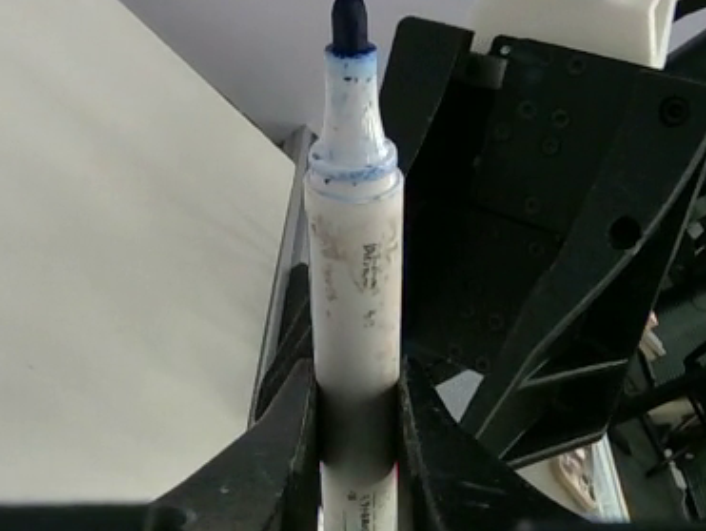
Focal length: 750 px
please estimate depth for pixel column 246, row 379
49.9cm
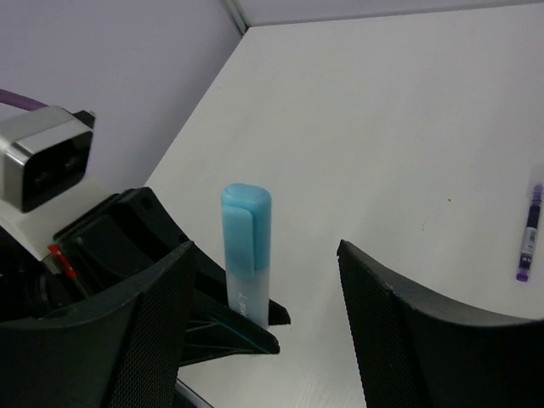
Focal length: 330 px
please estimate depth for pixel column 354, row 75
58.0cm
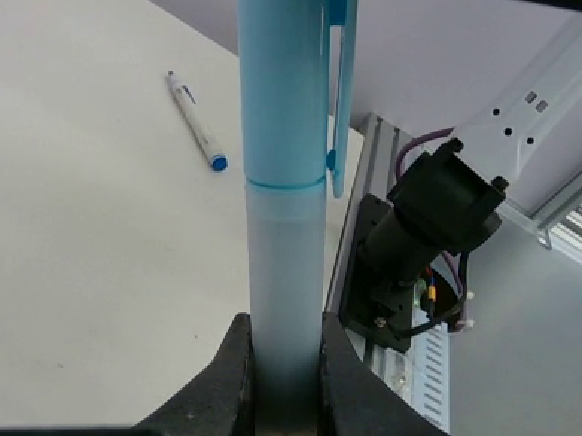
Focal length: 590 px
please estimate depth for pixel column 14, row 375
33.0cm
